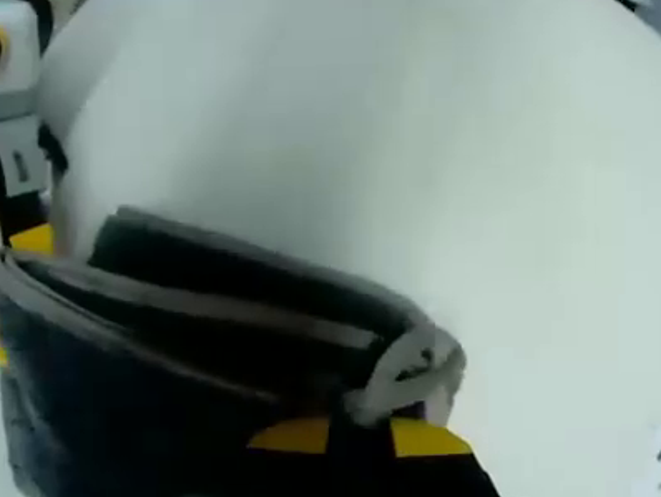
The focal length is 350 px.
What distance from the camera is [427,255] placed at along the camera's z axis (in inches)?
6.89

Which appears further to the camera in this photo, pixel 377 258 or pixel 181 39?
pixel 181 39

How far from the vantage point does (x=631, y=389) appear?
15.8 centimetres

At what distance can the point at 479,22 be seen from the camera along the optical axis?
0.698 feet

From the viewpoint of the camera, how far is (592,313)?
0.556ft

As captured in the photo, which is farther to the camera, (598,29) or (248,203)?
(598,29)

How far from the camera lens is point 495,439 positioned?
0.155 metres

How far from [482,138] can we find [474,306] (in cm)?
10.0

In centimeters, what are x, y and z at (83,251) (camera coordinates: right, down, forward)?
(-14.7, 0.1, 17.2)

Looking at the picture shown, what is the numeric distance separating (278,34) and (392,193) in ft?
0.448

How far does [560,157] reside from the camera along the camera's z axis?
7.48 inches

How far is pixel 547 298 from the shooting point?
6.74 inches

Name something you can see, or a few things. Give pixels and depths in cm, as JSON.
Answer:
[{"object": "white table", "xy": [464, 127], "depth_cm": 19.1}]

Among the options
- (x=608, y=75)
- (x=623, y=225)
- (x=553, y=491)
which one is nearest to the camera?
(x=553, y=491)

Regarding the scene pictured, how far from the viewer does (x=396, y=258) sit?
17.4cm

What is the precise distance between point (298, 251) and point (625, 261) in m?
0.215

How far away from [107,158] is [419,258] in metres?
0.196

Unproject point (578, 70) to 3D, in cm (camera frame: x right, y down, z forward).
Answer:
(20.1, -14.9, 20.9)
